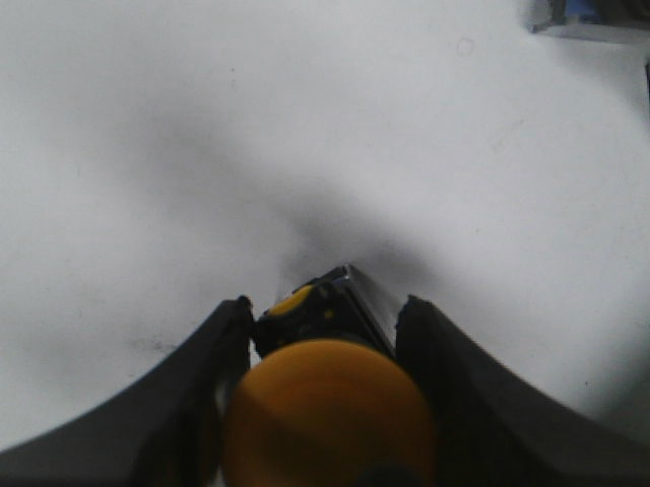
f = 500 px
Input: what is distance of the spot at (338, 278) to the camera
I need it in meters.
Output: Looks like 0.126 m.
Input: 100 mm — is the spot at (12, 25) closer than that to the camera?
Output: Nope.
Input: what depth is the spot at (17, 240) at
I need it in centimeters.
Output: Roughly 14.5 cm.
